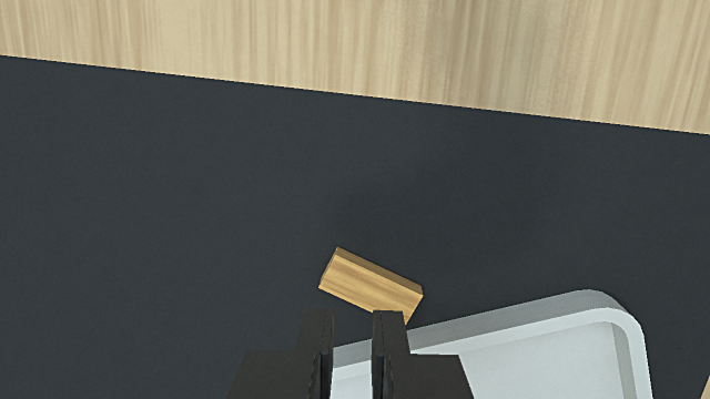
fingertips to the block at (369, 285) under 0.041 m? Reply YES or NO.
NO
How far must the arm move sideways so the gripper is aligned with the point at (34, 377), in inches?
7.7 in to the left or so.
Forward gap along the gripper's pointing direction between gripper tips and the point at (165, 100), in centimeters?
10.7 cm in the pointing direction.
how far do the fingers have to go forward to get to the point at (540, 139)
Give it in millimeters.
That'd be 100 mm.
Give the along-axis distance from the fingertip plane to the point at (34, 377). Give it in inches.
Looks like 4.4 in.
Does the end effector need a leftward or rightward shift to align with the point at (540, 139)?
Should be right.
